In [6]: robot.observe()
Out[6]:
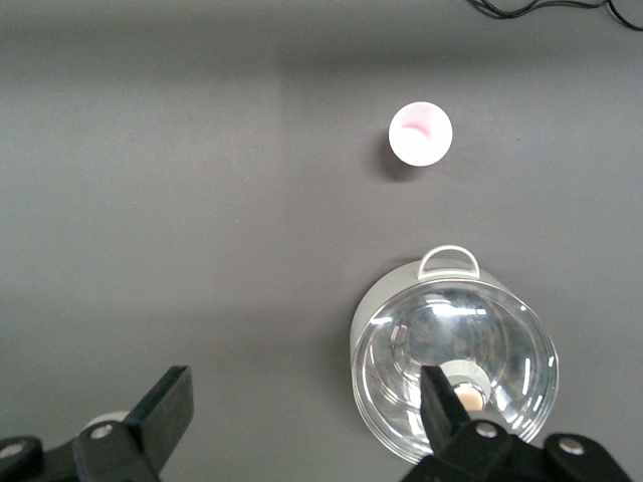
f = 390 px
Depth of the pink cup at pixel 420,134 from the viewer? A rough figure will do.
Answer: 53 centimetres
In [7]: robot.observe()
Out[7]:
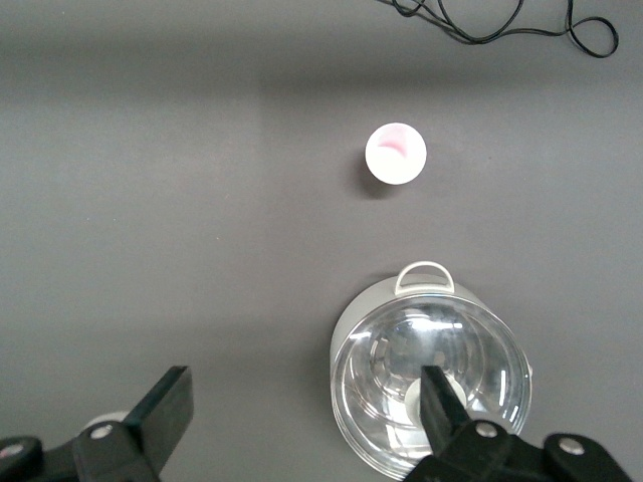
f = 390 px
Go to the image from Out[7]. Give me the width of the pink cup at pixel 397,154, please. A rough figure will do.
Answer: 8 centimetres
